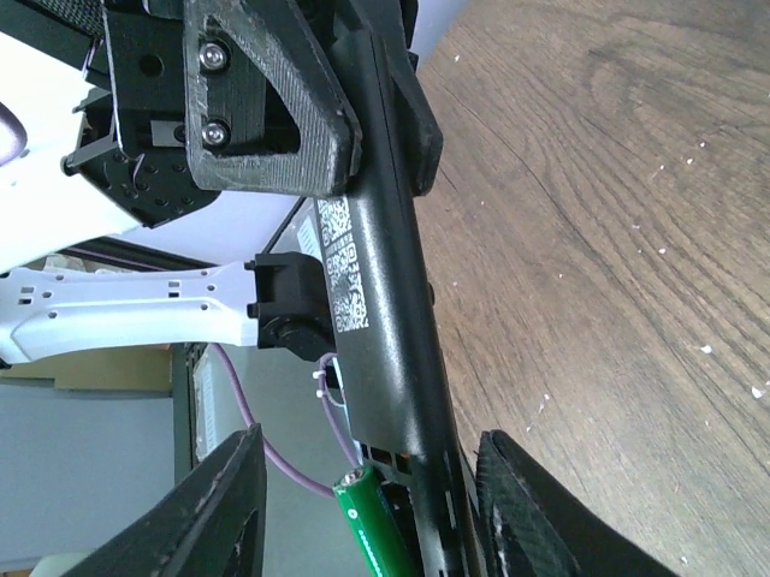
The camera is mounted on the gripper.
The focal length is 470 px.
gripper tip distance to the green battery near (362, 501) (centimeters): 1.1
